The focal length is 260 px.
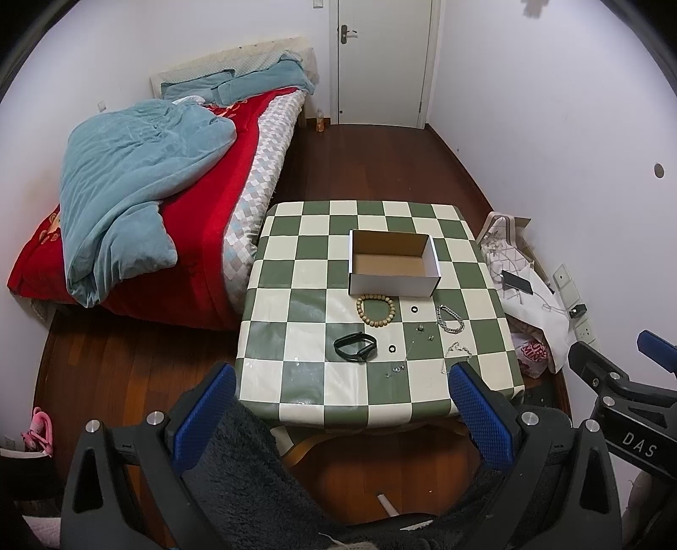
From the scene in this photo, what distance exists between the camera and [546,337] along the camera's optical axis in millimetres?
655

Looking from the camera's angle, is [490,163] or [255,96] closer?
[490,163]

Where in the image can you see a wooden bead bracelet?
(375, 310)

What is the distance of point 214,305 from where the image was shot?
65.4 centimetres

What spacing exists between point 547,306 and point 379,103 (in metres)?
2.21

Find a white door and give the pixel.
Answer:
(381, 59)

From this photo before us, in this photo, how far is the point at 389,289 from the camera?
51.3 cm

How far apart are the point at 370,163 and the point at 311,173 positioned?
43.3cm

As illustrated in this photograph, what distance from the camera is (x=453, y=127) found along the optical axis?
1.63 meters

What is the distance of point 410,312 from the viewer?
51.3 cm

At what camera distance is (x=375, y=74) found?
1.72 metres

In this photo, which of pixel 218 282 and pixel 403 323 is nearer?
pixel 403 323

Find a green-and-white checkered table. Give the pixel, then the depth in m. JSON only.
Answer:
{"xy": [288, 313], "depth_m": 0.509}

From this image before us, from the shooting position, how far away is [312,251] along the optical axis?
0.60m

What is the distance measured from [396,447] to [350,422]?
0.46 m

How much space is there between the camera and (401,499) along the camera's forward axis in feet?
1.99

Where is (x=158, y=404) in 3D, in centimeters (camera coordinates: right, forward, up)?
(-71.0, 74.8, -45.7)

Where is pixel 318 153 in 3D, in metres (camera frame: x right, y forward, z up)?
(-0.170, 1.782, 1.011)

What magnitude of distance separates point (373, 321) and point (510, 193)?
3.950ft

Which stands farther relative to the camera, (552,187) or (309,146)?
(309,146)

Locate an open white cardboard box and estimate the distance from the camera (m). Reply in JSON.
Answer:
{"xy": [394, 262], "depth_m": 0.585}

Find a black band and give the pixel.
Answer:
(356, 347)
